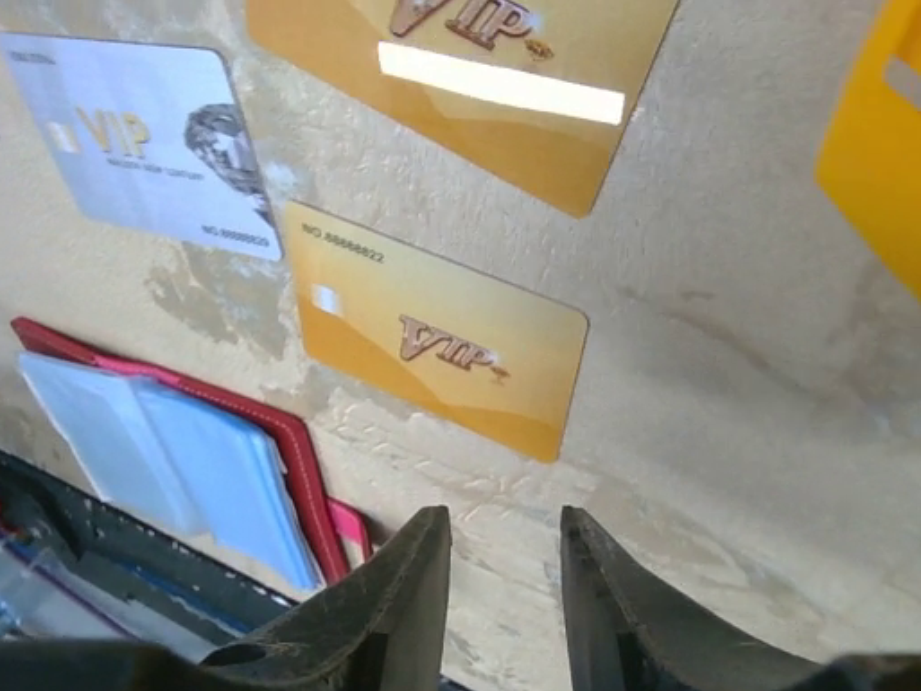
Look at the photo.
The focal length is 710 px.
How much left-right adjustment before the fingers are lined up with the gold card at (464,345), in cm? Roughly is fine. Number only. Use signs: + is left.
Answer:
1
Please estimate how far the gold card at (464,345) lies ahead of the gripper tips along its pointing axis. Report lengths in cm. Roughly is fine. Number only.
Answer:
5
